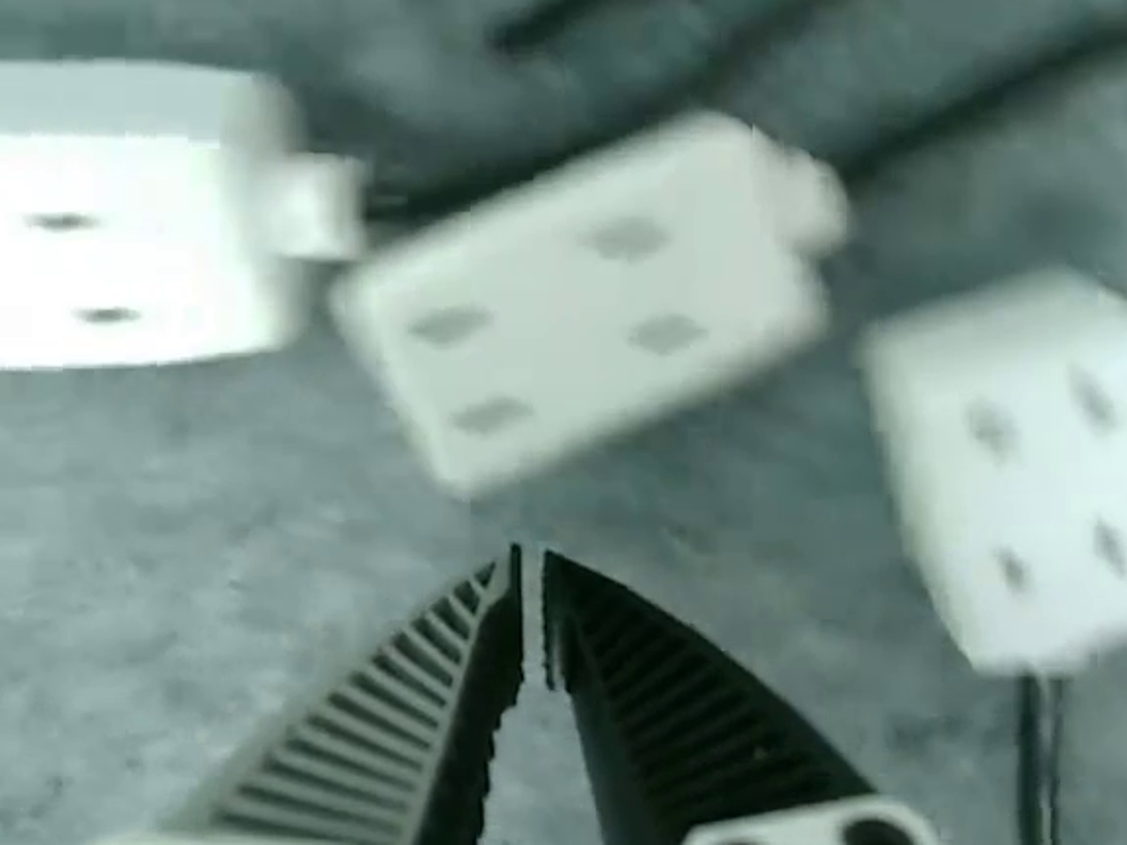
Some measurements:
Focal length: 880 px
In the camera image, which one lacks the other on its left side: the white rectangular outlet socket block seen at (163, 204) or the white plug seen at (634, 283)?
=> the white rectangular outlet socket block
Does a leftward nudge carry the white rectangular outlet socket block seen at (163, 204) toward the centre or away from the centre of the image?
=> away from the centre
